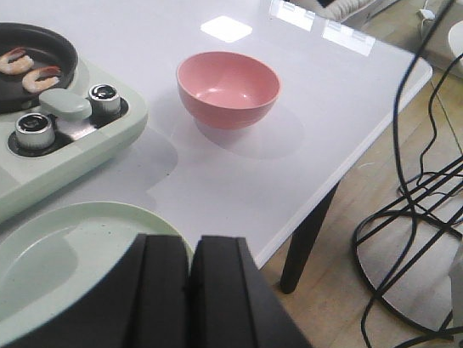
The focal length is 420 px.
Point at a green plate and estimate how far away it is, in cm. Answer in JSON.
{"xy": [44, 266], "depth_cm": 37.5}
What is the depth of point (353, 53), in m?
0.743
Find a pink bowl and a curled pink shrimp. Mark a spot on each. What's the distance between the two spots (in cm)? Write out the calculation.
Pink bowl: pixel (228, 89), depth ~ 57.9 cm
Curled pink shrimp: pixel (39, 79), depth ~ 48.0 cm
Difference across the image ~ 22.5 cm
Depth difference = 57.9 - 48.0 = 9.9 cm
Total distance = sqrt(difference across the image**2 + depth difference**2) = sqrt(22.5**2 + 9.9**2) = 24.6 cm
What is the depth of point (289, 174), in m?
0.504
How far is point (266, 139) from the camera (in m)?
0.546
